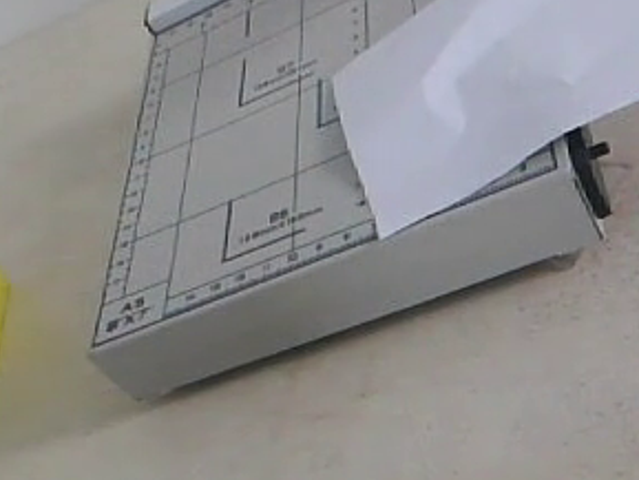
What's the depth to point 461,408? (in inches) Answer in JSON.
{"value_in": 13.1}

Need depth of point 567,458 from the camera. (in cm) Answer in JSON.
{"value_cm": 30.2}

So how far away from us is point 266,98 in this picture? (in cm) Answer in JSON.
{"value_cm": 44.0}

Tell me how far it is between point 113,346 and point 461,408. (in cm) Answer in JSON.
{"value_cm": 12.5}

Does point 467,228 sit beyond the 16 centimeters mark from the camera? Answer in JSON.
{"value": true}

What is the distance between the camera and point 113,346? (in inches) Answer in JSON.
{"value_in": 14.9}

